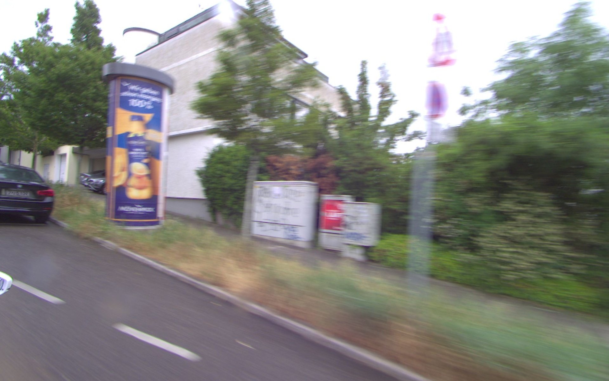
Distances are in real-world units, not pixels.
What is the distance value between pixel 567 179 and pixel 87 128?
582 inches

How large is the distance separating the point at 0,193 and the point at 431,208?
9.91 metres

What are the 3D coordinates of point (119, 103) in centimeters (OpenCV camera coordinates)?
(-450, -221, 754)

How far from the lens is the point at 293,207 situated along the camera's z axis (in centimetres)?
884

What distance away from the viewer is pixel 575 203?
22.2 feet

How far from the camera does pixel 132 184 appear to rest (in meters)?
7.61

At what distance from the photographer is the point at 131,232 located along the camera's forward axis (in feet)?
21.6

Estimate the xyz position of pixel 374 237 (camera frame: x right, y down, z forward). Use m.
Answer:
(1.70, 0.91, 7.76)

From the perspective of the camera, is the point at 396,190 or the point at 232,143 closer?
the point at 232,143

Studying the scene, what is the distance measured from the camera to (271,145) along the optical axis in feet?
17.2

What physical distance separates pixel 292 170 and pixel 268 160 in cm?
128

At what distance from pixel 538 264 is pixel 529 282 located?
0.42m

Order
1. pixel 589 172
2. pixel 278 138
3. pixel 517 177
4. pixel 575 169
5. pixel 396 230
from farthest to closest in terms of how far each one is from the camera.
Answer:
pixel 396 230 > pixel 517 177 > pixel 575 169 > pixel 589 172 > pixel 278 138

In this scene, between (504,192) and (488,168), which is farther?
(504,192)

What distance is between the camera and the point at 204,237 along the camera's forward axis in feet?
22.7

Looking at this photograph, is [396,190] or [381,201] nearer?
[381,201]

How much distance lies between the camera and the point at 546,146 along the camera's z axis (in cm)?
523

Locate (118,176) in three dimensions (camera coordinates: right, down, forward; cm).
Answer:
(-454, -54, 758)

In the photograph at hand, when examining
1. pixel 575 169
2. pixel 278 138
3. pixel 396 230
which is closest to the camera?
pixel 278 138

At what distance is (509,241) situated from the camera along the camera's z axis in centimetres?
703

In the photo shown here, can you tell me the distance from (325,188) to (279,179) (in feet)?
6.09

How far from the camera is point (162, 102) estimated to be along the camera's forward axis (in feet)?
26.6

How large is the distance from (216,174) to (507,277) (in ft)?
29.9
